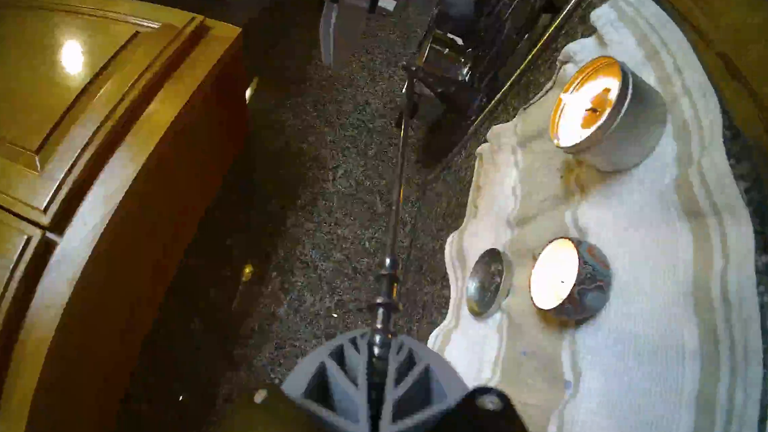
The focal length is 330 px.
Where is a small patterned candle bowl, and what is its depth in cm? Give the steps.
Location: (571, 274)
Edges: (562, 319), (579, 239)
Span in pixels = √((579 − 562)² + (319 − 239)²) = 82 px
Actual span ≈ 5.8 cm
Depth = focal length × actual span / span in pixels = 330 × 5.8 / 82 = 23.3 cm
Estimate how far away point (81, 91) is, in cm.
38.0
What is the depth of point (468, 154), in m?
0.61
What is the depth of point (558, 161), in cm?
32.7
